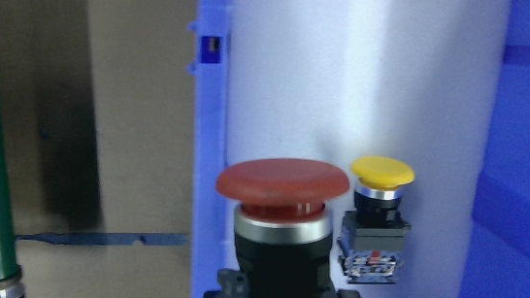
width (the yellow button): 3.6cm
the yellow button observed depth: 27.3cm
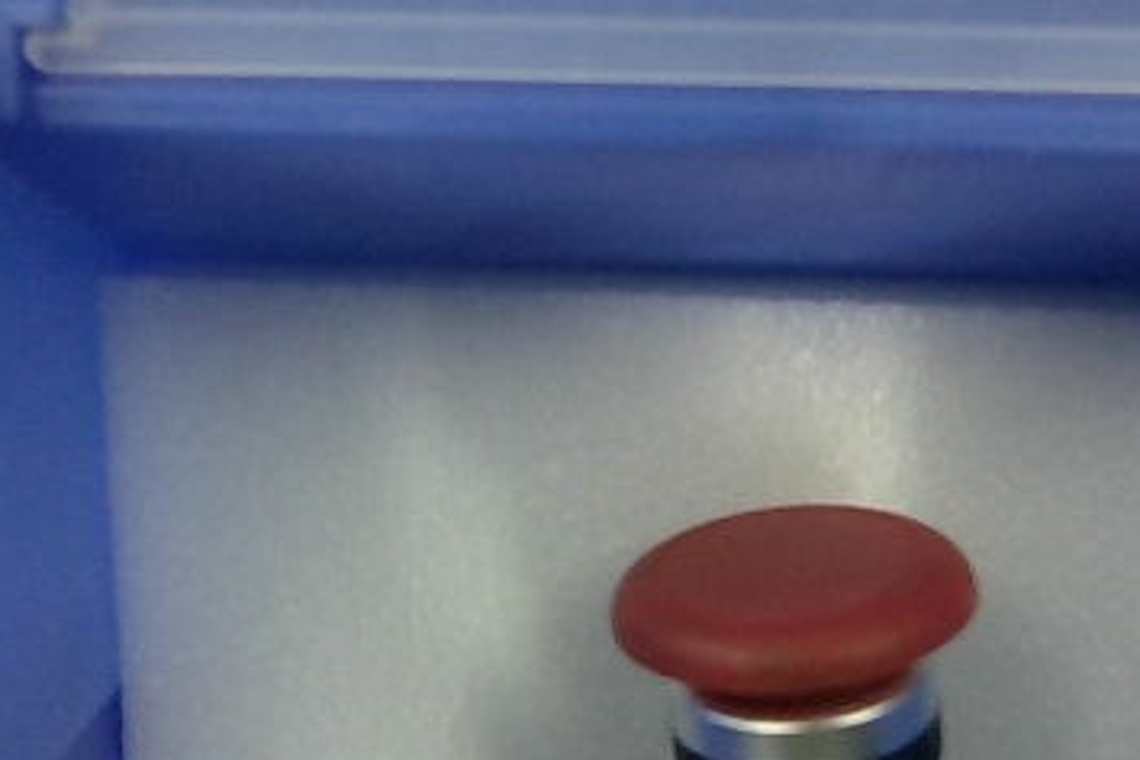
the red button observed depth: 15.8cm
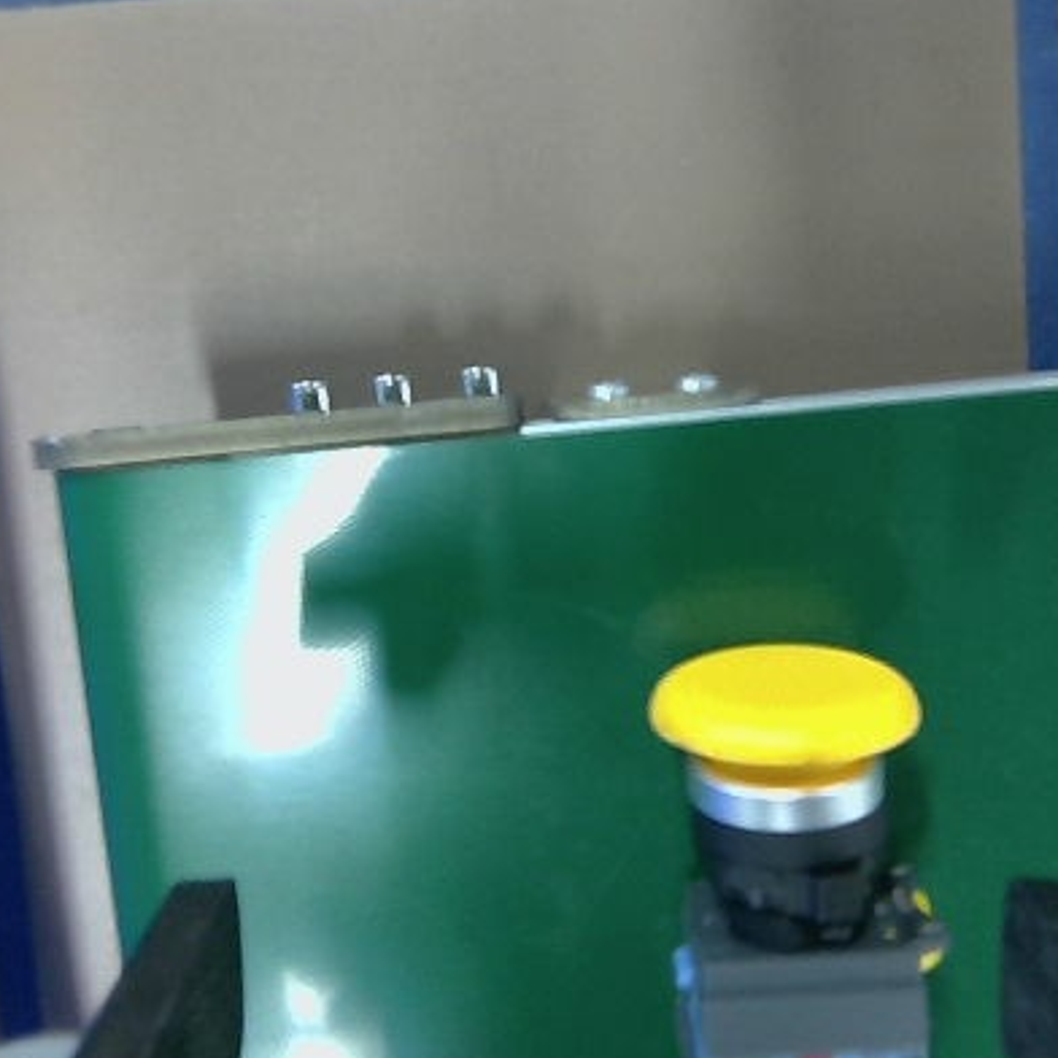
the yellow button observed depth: 20.0cm
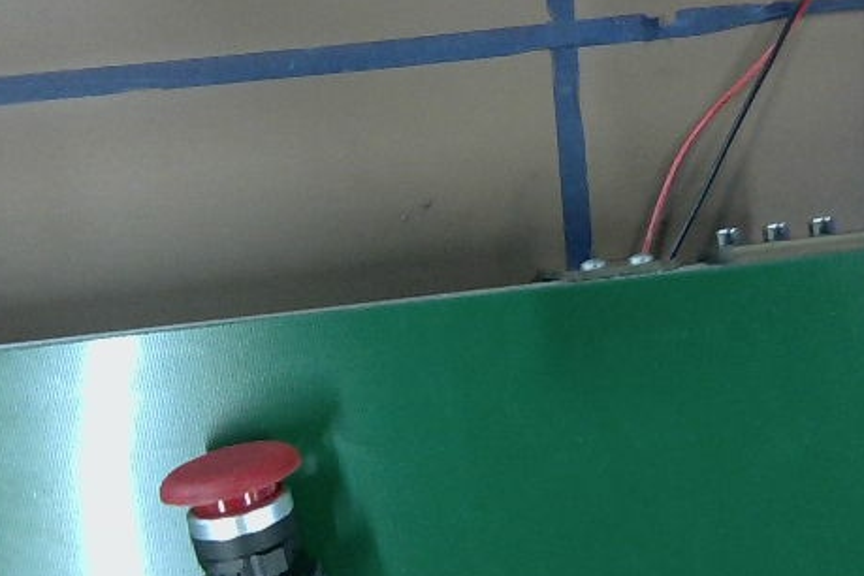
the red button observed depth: 24.5cm
